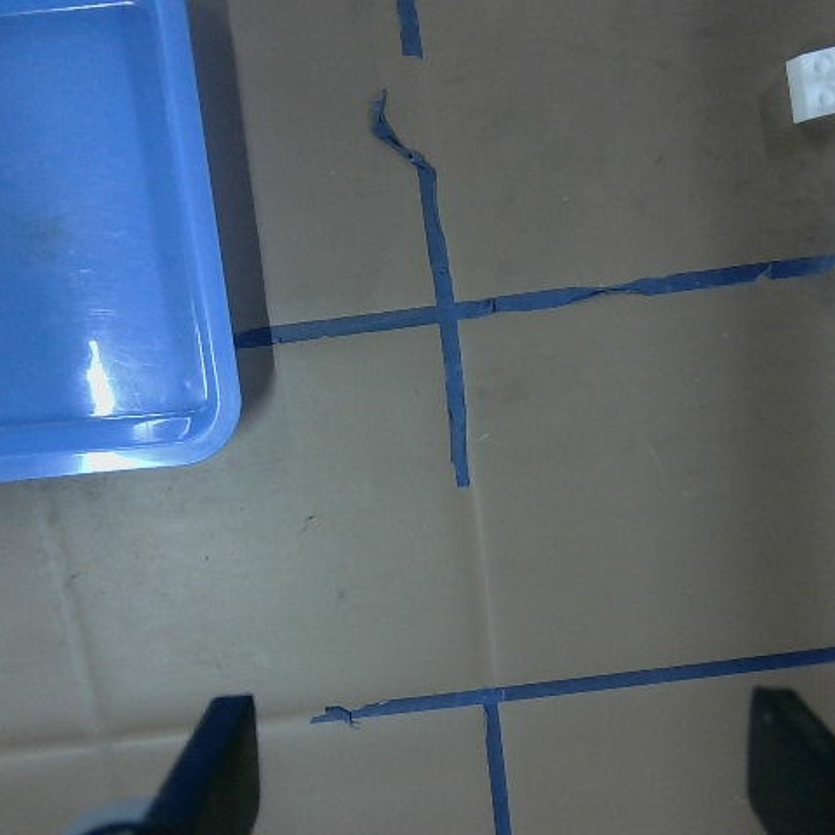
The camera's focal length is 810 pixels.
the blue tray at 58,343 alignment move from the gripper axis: left 8.9 inches; up 2.6 inches
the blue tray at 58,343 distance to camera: 17.8 inches
